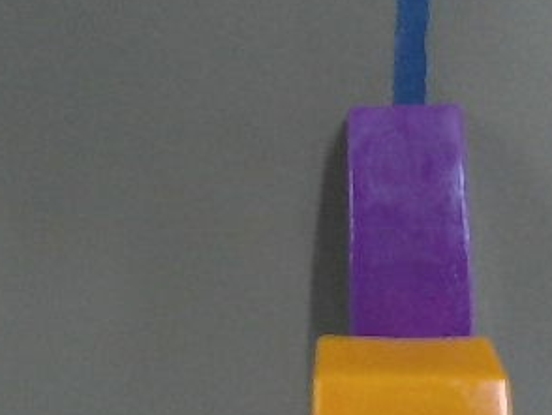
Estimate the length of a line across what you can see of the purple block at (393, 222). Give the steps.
Actual size ≈ 3.0 cm
Endpoints: (350, 224), (466, 219)
Size in pixels = √((466 - 350)² + (224 - 219)²) = 116 px
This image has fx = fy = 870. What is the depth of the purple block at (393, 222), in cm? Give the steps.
Distance from the camera = focal length × actual size / size in pixels = 870 × 3.0 / 116 = 22.5 cm
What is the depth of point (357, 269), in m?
0.223
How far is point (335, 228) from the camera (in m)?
0.257
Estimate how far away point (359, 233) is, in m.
0.225
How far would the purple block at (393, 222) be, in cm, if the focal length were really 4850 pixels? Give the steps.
Distance from the camera = focal length × actual size / size in pixels = 4850 × 3.0 / 116 = 125.4 cm
